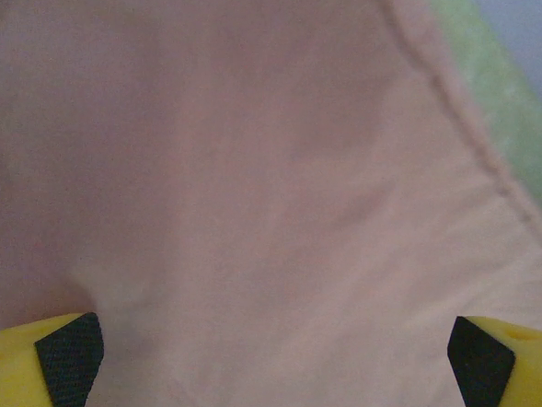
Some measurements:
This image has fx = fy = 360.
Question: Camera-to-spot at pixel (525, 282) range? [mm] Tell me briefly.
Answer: Looks like 327 millimeters.

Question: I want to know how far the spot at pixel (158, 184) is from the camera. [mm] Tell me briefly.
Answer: Roughly 151 millimeters from the viewpoint.

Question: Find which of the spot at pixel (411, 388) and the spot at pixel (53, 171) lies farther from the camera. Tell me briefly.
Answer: The spot at pixel (411, 388) is the more distant one.

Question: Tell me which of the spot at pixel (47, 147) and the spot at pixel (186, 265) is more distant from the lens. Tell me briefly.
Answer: The spot at pixel (186, 265) is more distant.

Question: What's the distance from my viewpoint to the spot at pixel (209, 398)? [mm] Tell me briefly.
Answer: It's 168 millimeters away.

